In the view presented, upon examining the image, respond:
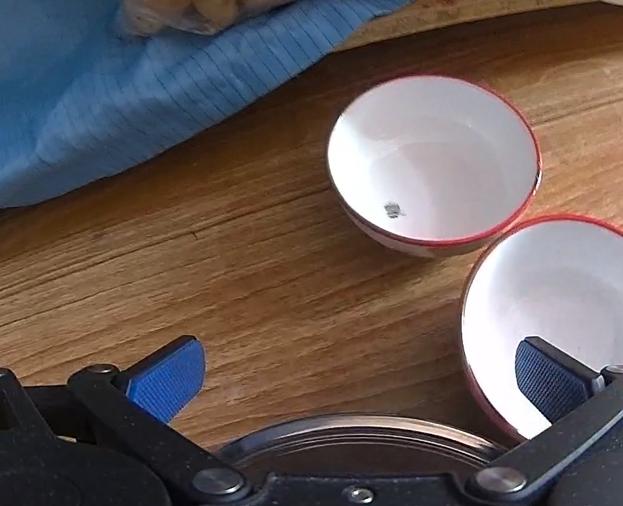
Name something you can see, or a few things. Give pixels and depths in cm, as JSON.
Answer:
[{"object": "steel plate", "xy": [355, 430], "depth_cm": 14.9}, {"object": "wooden table", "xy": [239, 259], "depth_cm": 22.1}]

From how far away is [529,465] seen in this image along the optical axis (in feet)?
0.20

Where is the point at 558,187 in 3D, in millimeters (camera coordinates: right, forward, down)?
(119, 212, -31)

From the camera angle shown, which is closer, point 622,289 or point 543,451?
point 543,451

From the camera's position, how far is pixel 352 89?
25.9cm

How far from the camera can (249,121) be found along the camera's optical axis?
10.21 inches

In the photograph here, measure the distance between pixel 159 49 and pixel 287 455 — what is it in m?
0.17

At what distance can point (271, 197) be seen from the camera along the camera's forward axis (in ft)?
0.77

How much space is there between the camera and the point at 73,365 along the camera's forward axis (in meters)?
0.21

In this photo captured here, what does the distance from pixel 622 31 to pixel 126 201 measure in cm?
33.6

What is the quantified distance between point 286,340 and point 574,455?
14.8cm

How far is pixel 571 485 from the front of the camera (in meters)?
0.05

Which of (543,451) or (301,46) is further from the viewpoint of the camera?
(301,46)

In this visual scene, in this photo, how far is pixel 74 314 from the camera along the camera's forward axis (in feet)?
0.72

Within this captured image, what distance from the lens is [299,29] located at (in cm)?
18.4

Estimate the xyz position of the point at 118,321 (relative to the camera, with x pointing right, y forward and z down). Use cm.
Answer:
(-9.2, 21.6, 3.3)

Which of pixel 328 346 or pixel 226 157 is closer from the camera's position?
pixel 328 346

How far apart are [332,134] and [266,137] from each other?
0.06m
